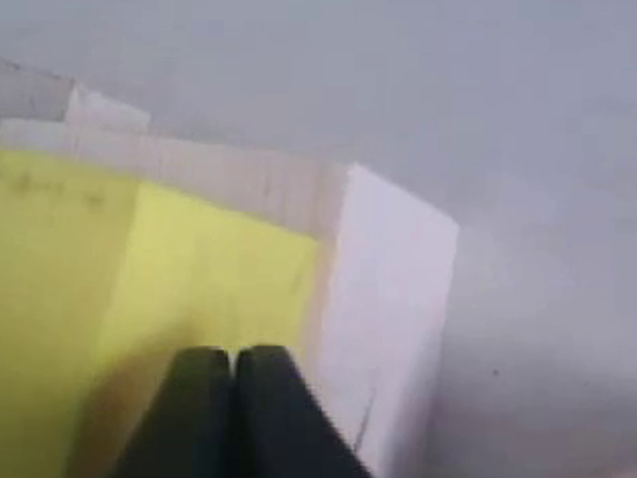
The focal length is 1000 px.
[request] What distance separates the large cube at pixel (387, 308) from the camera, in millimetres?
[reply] ~205 millimetres.
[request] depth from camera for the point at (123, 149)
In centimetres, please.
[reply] ~19.8 centimetres.
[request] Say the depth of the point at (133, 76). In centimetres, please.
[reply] ~28.7 centimetres.
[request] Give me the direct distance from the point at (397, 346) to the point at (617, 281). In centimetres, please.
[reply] ~5.5 centimetres.
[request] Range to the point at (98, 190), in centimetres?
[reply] ~12.2 centimetres.
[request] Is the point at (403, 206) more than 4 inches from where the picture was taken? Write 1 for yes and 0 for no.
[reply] 1
